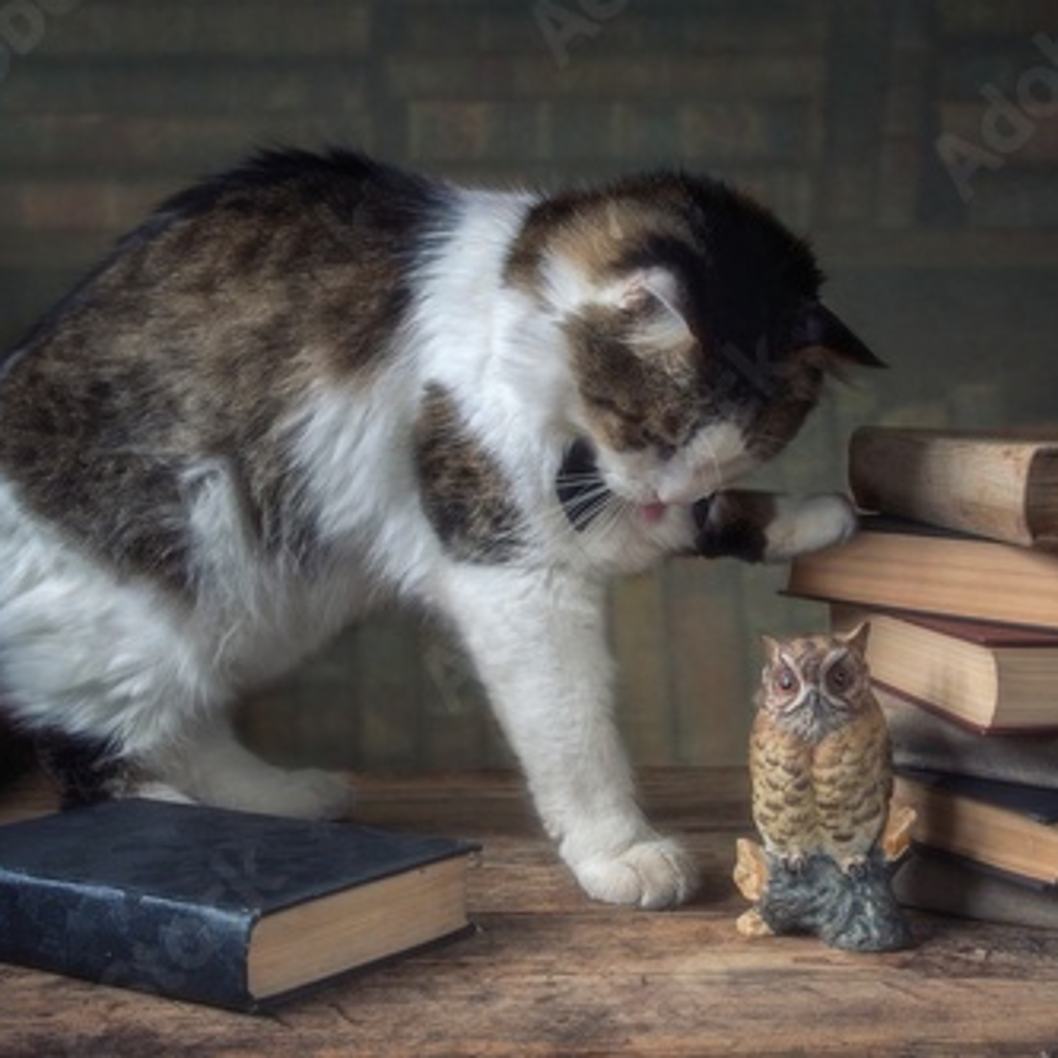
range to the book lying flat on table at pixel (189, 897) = 92.1 cm
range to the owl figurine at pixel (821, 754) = 96.8 cm
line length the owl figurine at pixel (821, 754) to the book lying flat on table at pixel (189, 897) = 21.4 cm
